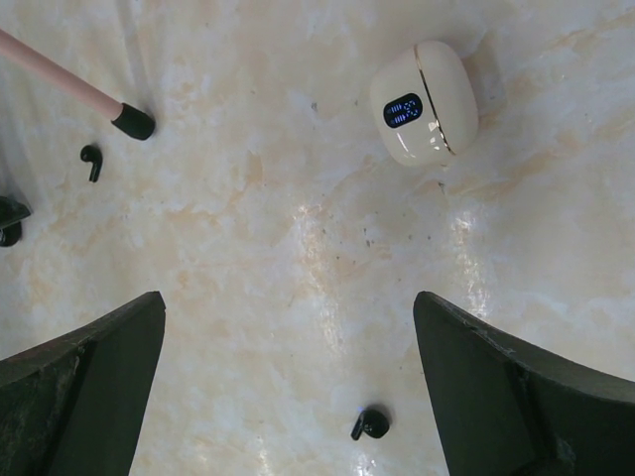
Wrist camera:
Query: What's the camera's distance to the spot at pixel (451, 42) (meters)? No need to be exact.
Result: 0.20
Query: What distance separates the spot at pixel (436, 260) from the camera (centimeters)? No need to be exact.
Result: 23
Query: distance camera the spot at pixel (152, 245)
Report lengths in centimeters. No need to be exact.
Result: 34
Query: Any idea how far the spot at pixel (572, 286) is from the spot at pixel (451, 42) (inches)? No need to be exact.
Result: 5
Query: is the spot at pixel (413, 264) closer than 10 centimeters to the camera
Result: no
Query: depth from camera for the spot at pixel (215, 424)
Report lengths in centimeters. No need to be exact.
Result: 35
